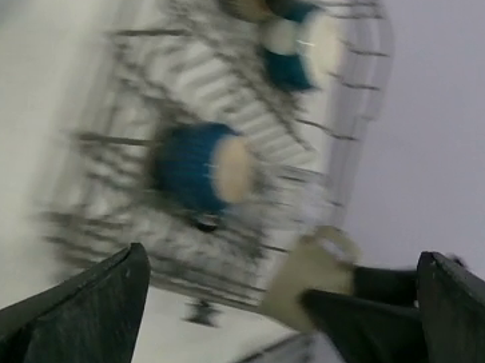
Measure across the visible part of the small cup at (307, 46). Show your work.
Real size ≈ 10.3 cm
Opposite edges: (262, 46), (342, 46)
Apparent size = 342 − 262 = 80 px
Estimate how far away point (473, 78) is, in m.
0.83
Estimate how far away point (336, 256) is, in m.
0.37
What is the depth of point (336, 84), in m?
0.88
